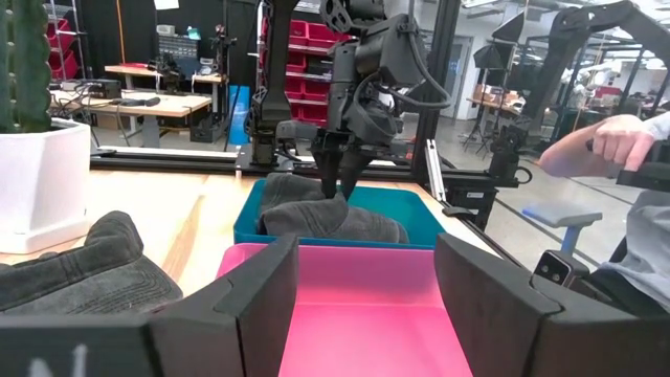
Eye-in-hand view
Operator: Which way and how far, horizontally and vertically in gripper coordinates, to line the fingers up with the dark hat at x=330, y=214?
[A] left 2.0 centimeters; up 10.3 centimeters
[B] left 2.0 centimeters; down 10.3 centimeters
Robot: B
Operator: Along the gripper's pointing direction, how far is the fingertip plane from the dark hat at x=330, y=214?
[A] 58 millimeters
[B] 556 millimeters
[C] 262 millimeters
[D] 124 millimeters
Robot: C
